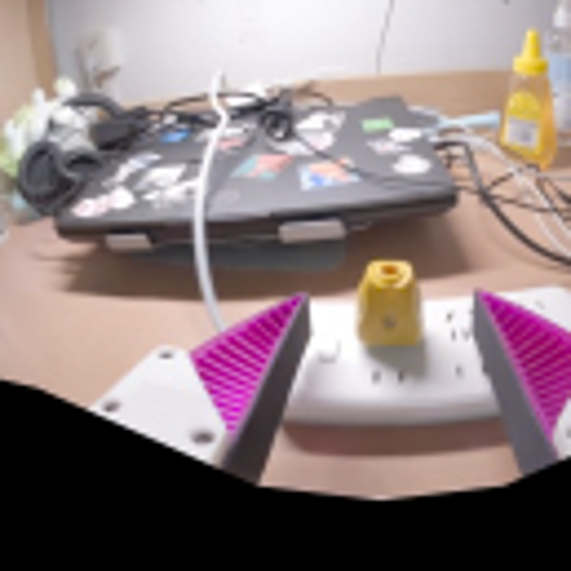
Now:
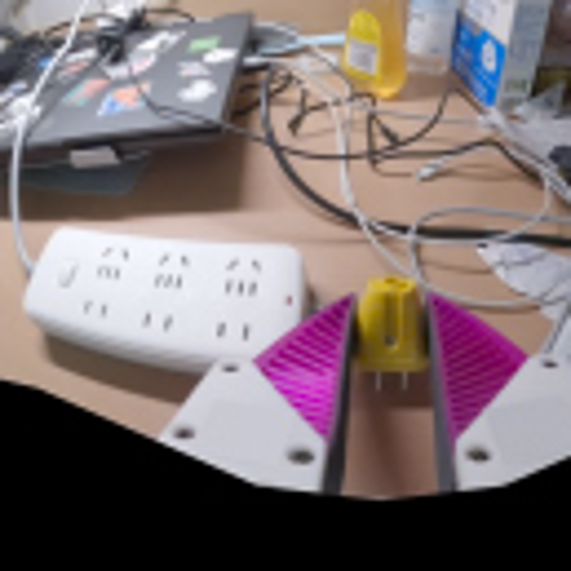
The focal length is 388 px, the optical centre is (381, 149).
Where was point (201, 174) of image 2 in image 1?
[413, 245]
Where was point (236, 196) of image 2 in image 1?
[463, 260]
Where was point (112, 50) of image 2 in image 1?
[282, 126]
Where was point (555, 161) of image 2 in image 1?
out of view
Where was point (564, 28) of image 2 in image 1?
out of view
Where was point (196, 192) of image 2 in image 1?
[418, 261]
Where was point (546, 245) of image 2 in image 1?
out of view
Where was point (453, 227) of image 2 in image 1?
out of view
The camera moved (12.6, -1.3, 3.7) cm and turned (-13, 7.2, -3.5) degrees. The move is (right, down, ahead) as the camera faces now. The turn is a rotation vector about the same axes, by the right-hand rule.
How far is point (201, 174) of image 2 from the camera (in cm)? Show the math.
Match in image 1: (413, 245)
Lens distortion: too large to triangulate
Depth ≈ 28.2 cm
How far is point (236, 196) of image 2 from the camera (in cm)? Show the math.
Match in image 1: (463, 260)
Lens distortion: too large to triangulate
Depth ≈ 26.6 cm
